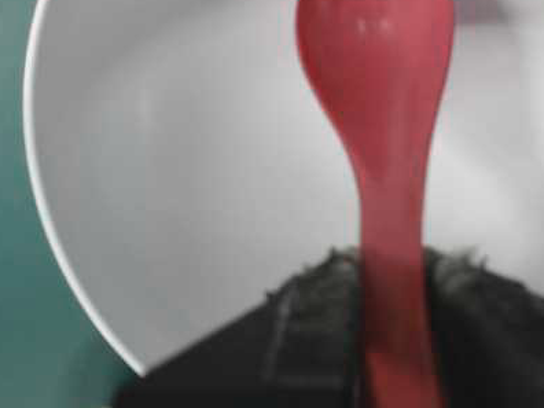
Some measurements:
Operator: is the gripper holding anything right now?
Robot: yeah, it looks like it's got a red spoon between its fingers.
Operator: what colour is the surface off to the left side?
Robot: it's a dark green, kind of teal.
Operator: Give the depth of the bowl at column 157, row 166 relative to the camera. Reply in plain English.
Robot: Around 22.6 centimeters.
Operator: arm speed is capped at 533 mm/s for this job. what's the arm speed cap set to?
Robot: it's capped at 533 mm/s.
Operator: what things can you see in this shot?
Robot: red spoon, white bowl, dark gripper fingers, green surface
Operator: Camera-to-point column 48, row 331 range? Reply in plain English.
Robot: 28.2 centimeters from the camera.
Operator: Please tell me the depth of point column 157, row 157 as seen from the camera. Reply in plain English.
Robot: It's about 22.6 centimeters away.
Operator: I'd like the distance from the camera to point column 106, row 302. Reply in plain English.
Robot: The camera is 20.6 centimeters from point column 106, row 302.
